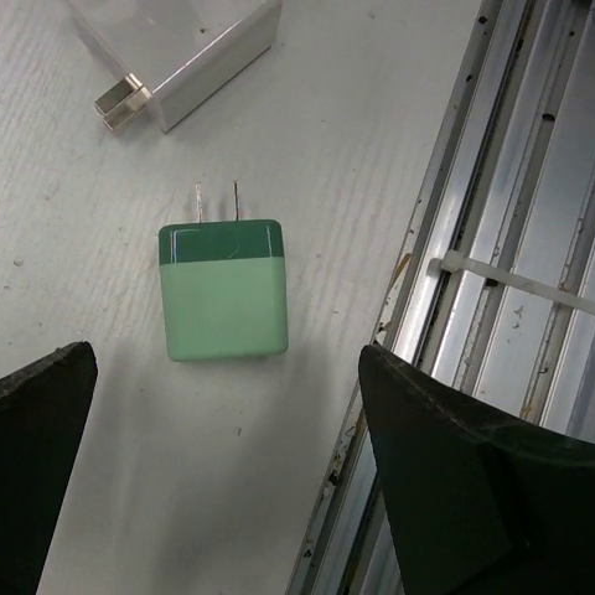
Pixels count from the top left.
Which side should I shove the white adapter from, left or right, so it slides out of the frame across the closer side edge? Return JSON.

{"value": "right"}

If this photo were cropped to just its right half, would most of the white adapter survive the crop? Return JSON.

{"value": "no"}

